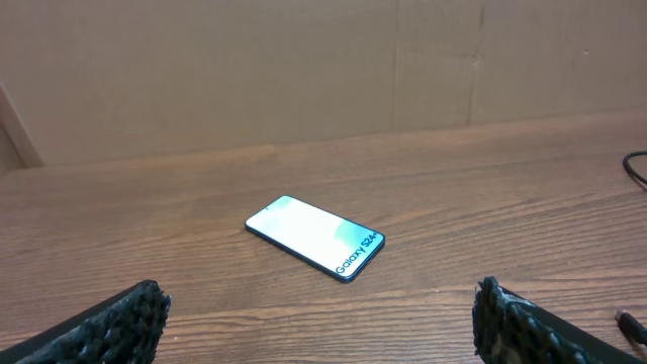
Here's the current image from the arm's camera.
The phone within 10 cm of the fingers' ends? no
